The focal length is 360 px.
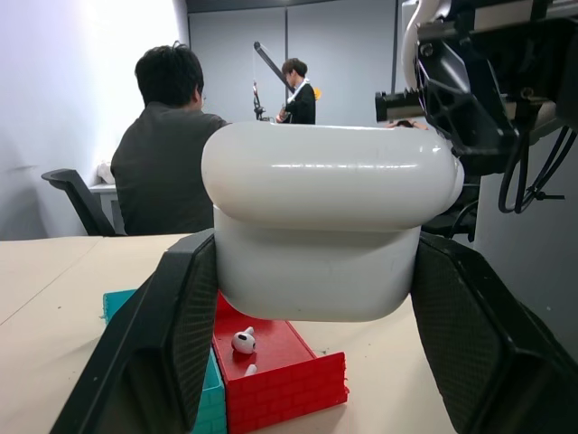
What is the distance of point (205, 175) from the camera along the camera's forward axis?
78 millimetres

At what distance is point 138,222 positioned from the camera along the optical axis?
97.1 cm

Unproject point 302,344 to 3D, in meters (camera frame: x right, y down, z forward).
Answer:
(0.014, 0.103, 0.293)

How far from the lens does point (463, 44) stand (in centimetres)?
13.2

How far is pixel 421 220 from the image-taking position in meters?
0.076

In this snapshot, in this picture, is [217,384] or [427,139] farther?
[217,384]

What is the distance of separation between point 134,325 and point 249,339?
0.226 m

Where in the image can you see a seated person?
(167,164)

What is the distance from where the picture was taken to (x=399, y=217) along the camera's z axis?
0.246 ft

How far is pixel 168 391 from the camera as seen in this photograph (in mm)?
63

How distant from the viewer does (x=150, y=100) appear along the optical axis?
1048 mm

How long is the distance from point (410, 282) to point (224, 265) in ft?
0.155

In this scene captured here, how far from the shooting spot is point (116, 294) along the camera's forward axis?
31.5 cm

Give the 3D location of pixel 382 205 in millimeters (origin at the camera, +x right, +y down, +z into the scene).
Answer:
(20, -3, 73)

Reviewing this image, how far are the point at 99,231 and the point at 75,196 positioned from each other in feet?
0.332

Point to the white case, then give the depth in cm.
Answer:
(330, 226), 7.8 cm

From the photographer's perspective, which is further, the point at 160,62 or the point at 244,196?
the point at 160,62

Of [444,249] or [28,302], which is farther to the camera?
[28,302]

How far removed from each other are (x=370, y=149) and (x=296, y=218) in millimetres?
22
